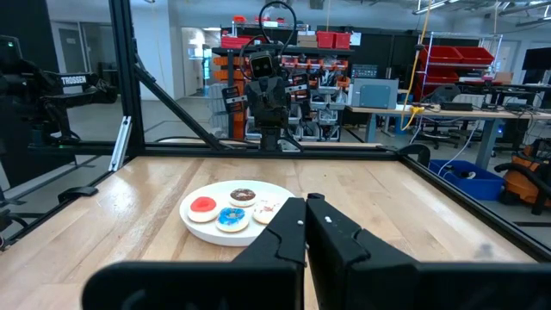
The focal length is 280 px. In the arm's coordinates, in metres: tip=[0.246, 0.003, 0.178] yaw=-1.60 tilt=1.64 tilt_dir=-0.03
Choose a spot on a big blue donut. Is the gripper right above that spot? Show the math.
Big blue donut: at (232, 214)
Spot straight below the gripper: below the image
Gap right in the image ≈ -0.078 m
Gap up in the image ≈ 0.291 m
Image right, in the arm's axes = (cos(yaw), sin(yaw)) = (cos(-1.60), sin(-1.60)) = (-0.029, -1.000)
Image up, in the arm's axes = (-sin(yaw), cos(yaw)) = (1.000, -0.029)
Move = gap right × image right + gap up × image up = -0.078 × (-0.029, -1.000) + 0.291 × (1.000, -0.029) = (0.293, 0.070) m
Target = tip + move = (0.246, 0.003) + (0.293, 0.070) = (0.539, 0.073) m
Distance to move = √(0.293² + 0.070²) = 0.301 m
Lined up (within 0.02 m)? 0.301 ≥ 0.02, so no
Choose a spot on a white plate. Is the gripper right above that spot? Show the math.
White plate: at (217, 190)
Spot straight below the gripper: below the image
Gap right in the image ≈ -0.120 m
Gap up in the image ≈ 0.378 m
Image right, in the arm's axes = (cos(yaw), sin(yaw)) = (cos(-1.60), sin(-1.60)) = (-0.029, -1.000)
Image up, in the arm's axes = (-sin(yaw), cos(yaw)) = (1.000, -0.029)
Move = gap right × image right + gap up × image up = -0.120 × (-0.029, -1.000) + 0.378 × (1.000, -0.029) = (0.381, 0.109) m
Target = tip + move = (0.246, 0.003) + (0.381, 0.109) = (0.627, 0.112) m
Distance to move = √(0.381² + 0.109²) = 0.396 m
Lined up (within 0.02 m)? 0.396 ≥ 0.02, so no
